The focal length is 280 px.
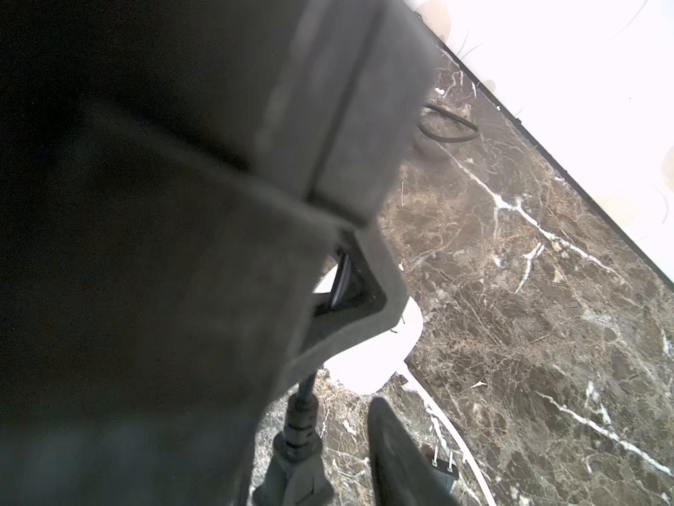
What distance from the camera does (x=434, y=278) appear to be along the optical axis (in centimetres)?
31.7

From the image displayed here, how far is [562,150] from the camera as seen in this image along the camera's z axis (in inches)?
16.09

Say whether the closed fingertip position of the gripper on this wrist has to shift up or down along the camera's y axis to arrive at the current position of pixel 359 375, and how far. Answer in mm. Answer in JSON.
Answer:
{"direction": "down", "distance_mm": 48}

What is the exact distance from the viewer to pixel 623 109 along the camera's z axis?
1.140ft

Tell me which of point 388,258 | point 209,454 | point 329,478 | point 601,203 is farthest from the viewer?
point 601,203

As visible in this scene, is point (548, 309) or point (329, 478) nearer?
point (329, 478)

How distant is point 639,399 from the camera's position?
355 millimetres

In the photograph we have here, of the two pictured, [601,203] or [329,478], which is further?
[601,203]

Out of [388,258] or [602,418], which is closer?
[388,258]

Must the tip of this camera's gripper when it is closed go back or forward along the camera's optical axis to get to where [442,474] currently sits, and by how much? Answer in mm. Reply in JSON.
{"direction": "forward", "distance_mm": 166}

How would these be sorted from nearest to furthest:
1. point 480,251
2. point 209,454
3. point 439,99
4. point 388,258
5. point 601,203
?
point 209,454 < point 388,258 < point 480,251 < point 439,99 < point 601,203

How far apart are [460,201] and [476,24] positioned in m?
0.218

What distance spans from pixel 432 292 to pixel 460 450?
144 millimetres

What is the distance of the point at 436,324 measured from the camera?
0.308 metres

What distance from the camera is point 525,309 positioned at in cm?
33.9

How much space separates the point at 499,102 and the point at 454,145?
0.114 meters

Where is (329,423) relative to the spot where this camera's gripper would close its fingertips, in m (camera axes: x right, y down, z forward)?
(0.000, 0.097, 0.168)

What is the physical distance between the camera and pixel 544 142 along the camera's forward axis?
414 mm

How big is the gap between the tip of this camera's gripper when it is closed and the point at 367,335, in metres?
0.031

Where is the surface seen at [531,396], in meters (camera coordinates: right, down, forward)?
(0.203, 0.141, 0.321)

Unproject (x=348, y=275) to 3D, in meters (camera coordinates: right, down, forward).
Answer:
(0.003, 0.007, 0.097)

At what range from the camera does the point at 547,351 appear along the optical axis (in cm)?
33.6

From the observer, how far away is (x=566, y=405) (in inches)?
12.98

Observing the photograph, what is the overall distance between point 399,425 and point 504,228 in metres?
0.331

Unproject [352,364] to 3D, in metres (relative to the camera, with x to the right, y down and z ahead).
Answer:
(0.012, 0.090, 0.248)

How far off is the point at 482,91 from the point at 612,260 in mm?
252

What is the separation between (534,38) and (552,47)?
0.022 m
